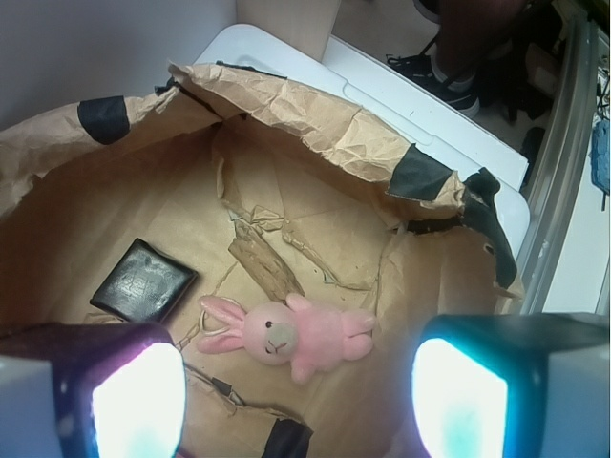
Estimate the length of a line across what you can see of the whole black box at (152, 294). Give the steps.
Physical size ~ 4.4 cm
Edges: (114, 266), (173, 310)
Size in the image = sqrt((173 - 114)**2 + (310 - 266)**2) = 74 px
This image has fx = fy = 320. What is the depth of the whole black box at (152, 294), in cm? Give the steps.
Distance = focal length * physical size / size in the image = 320 * 4.4 / 74 = 19.0 cm
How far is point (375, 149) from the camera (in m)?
0.132
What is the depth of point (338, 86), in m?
0.244
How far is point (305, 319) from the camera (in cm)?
19.1
